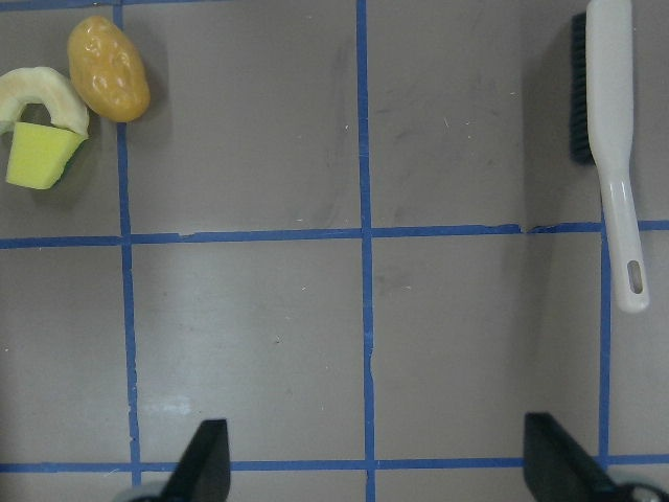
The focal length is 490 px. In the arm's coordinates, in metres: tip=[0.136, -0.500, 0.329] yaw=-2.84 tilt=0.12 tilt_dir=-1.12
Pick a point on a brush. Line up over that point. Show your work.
Brush: at (613, 137)
Going straight down, the gripper lands at: (357, 314)
Gap right in the image ≈ 0.225 m
Gap up in the image ≈ 0.156 m
Image right, in the arm's axes = (cos(yaw), sin(yaw)) = (cos(-2.84), sin(-2.84)) = (-0.955, -0.297)
Image up, in the arm's axes = (-sin(yaw), cos(yaw)) = (0.297, -0.955)
Move = gap right × image right + gap up × image up = 0.225 × (-0.955, -0.297) + 0.156 × (0.297, -0.955) = (-0.169, -0.216) m
Target = tip + move = (0.136, -0.500) + (-0.169, -0.216) = (-0.033, -0.716) m
Distance to move = √((-0.169)² + (-0.216)²) = 0.274 m
Lined up before moving (within 0.02 m)? 0.274 ≥ 0.02, so no
